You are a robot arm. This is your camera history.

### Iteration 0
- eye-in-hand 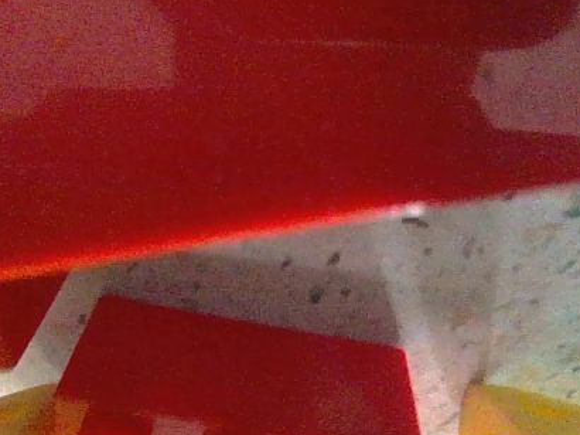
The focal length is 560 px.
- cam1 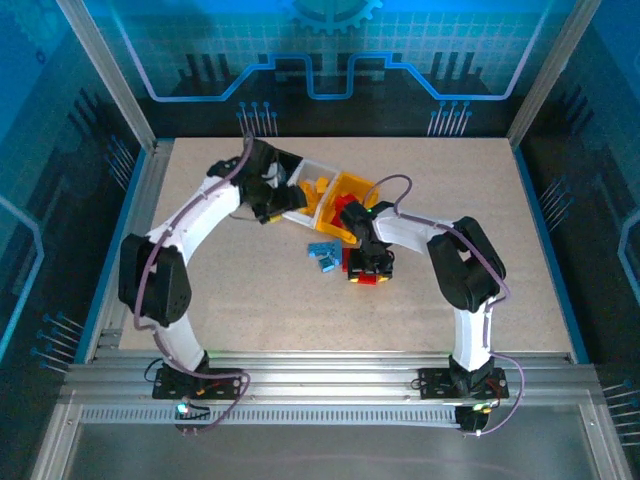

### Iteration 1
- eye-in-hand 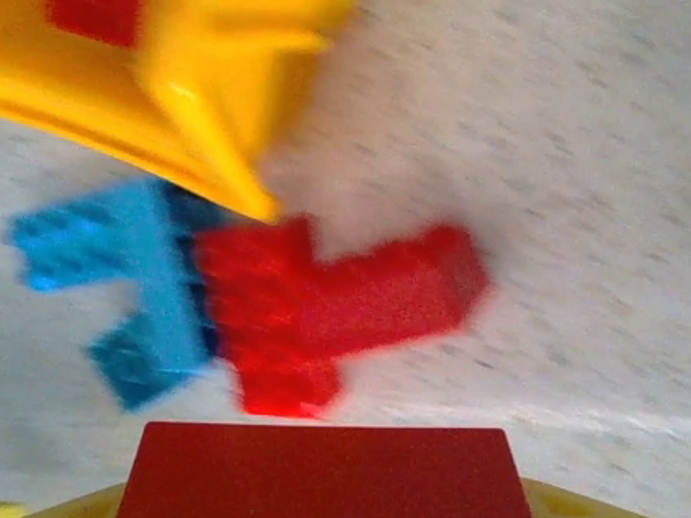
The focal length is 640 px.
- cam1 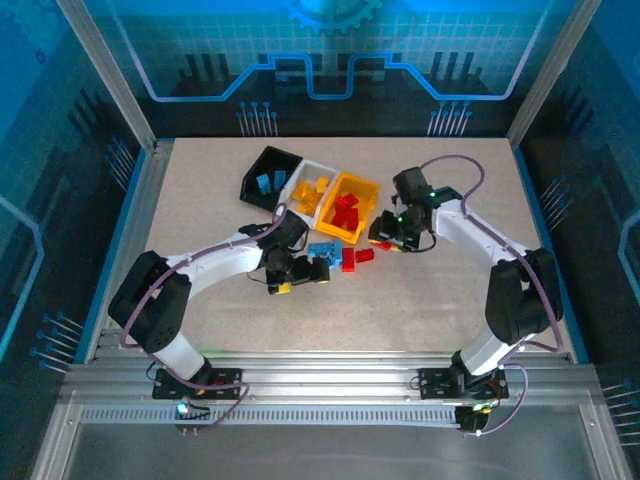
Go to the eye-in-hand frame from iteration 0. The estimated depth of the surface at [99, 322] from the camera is 79 mm.
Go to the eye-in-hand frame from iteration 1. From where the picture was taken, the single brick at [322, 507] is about 76 mm away.

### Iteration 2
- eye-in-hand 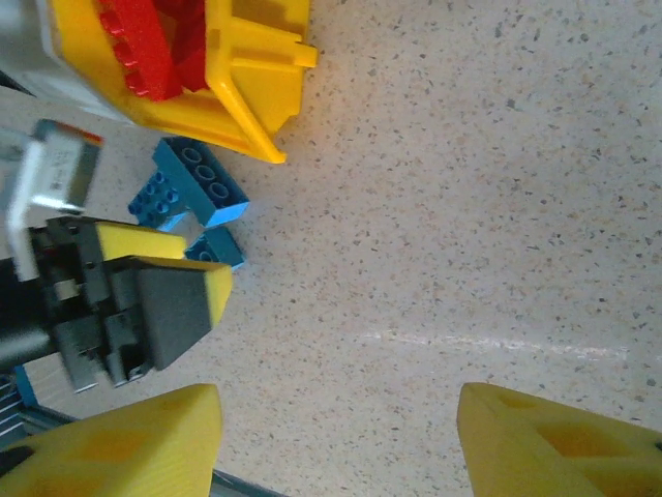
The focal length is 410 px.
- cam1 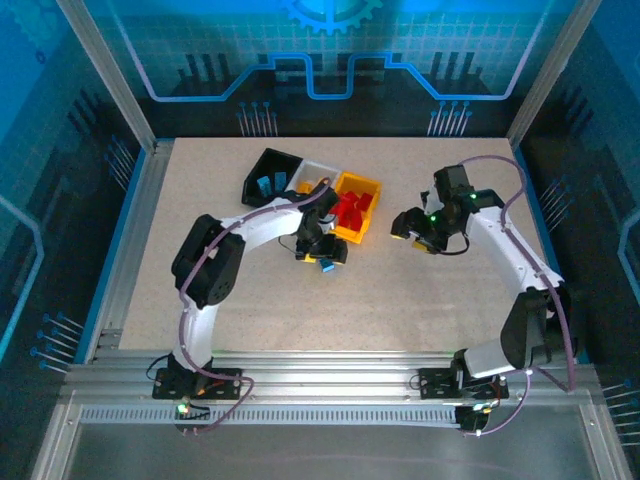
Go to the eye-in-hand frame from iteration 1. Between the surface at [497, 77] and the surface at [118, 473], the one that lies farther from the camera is the surface at [118, 473].
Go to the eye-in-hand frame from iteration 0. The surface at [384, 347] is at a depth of 86 mm.
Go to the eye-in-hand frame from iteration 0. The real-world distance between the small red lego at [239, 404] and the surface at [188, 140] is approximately 48 mm.
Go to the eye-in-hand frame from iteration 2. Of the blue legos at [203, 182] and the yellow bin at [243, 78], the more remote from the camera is the blue legos.
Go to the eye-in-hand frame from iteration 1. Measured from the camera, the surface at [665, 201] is 160 mm away.
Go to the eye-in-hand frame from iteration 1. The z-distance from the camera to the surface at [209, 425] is 85 mm.
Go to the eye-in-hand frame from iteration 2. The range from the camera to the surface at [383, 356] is 261 mm.
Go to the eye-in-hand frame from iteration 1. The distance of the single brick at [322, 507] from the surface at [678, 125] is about 128 mm.
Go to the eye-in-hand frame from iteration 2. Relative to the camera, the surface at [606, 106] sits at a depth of 165 mm.
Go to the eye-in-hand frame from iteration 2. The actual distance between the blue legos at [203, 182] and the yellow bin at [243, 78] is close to 102 mm.
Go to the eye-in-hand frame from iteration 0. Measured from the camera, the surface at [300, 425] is 73 mm away.
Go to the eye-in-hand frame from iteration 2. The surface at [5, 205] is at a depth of 181 mm.
